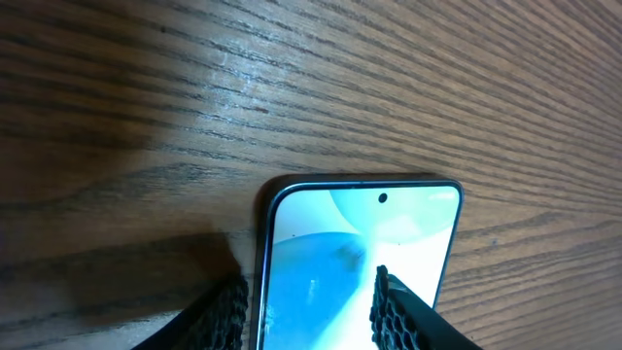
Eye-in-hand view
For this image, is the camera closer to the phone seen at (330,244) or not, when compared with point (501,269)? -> yep
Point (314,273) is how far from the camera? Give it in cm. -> 9.9 cm
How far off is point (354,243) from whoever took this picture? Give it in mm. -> 102 mm
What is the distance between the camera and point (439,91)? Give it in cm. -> 11.1 cm
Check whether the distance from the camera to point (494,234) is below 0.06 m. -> nope
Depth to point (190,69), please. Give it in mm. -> 76 mm
